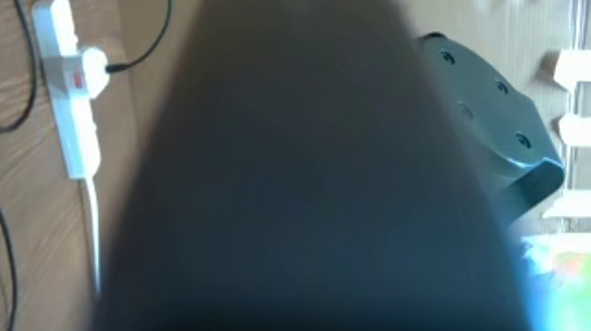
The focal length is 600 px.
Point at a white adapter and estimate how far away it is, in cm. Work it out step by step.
Position in the image: (76, 67)
Opposite edges: (49, 92), (107, 80)
Span in pixels = √((107 - 49)² + (92 - 80)²) = 59 px
Real span ≈ 6.4 cm
Distance = focal length · real span / span in pixels = 600 · 6.4 / 59 = 65.1 cm
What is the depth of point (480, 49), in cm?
99.7
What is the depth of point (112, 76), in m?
0.917
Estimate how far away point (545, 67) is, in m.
1.001
